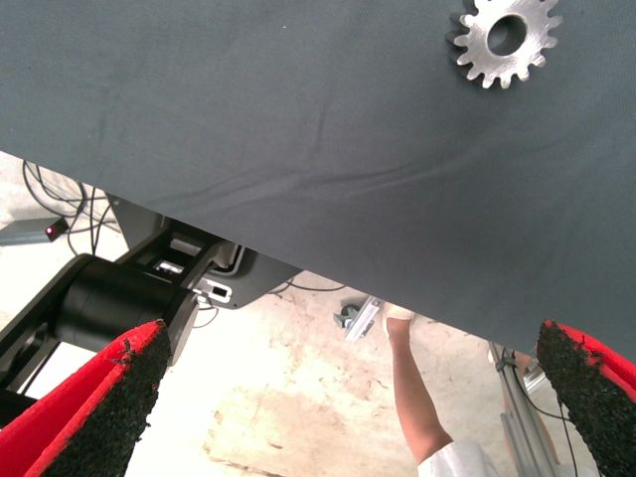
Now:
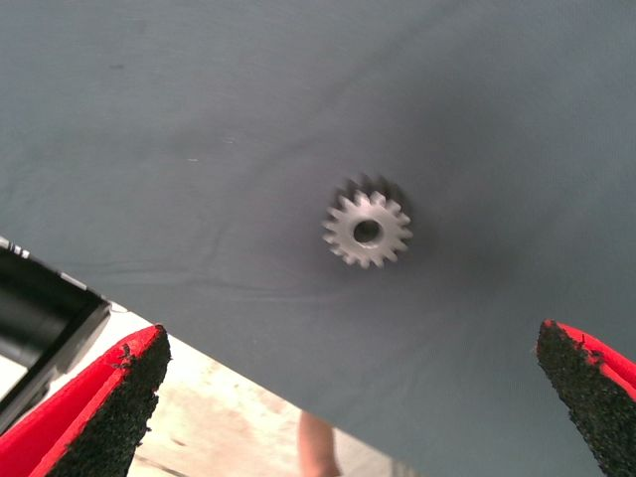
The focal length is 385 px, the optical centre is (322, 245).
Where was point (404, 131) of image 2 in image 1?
out of view
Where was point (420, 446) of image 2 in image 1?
hidden
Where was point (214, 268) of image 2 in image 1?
[321, 161]
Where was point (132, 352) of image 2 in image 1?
on the gripper
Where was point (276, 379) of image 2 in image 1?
[404, 287]
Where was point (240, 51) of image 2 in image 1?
out of view
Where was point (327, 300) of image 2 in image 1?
[453, 168]
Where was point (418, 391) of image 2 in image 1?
[573, 263]
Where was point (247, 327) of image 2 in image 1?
[366, 228]
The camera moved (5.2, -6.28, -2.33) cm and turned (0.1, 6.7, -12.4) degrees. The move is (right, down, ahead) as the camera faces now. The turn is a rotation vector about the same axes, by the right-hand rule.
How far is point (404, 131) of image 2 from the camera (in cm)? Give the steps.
Match in image 1: out of view, so can't triangulate
Depth ~ 18.2 cm
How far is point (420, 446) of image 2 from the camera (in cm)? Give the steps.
Match in image 1: hidden, so can't triangulate
Depth ~ 30.8 cm
